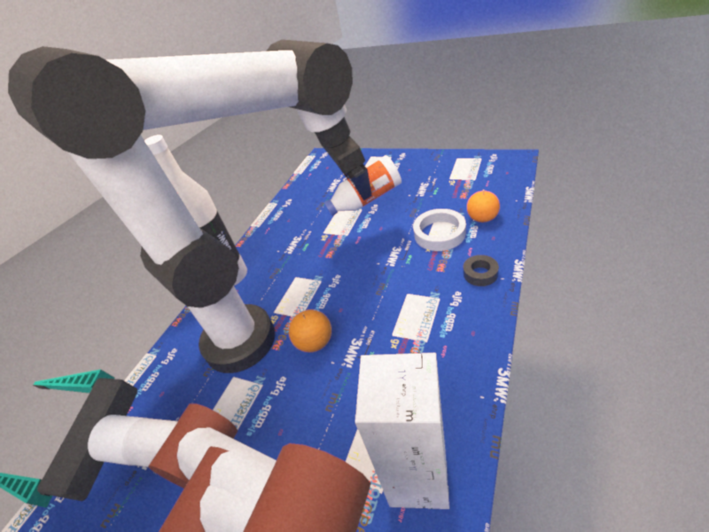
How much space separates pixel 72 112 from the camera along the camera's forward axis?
0.37 meters

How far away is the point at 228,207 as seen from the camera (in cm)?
269.0

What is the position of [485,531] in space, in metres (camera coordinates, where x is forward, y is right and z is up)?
(0.443, 0.142, -0.287)

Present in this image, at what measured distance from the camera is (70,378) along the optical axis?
52.6cm

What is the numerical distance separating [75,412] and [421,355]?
1.92 metres

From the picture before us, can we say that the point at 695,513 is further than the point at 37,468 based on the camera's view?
No

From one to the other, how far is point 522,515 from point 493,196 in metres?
0.95

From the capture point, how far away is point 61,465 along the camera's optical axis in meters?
0.44

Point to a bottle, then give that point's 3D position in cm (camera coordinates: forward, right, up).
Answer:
(378, 186), at (74.5, 4.4, 14.4)

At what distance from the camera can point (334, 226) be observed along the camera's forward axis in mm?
891

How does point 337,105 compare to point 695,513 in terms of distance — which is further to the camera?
point 695,513

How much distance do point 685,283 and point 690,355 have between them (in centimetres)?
35.1

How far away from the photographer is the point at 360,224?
878 millimetres

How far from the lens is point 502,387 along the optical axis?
557 mm

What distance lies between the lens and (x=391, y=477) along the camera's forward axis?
41.1 centimetres

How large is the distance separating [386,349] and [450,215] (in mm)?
321

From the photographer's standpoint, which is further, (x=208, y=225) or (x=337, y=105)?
(x=208, y=225)

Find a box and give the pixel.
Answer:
[404, 428]

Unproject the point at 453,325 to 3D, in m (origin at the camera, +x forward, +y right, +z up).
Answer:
(0.644, 0.156, -0.094)
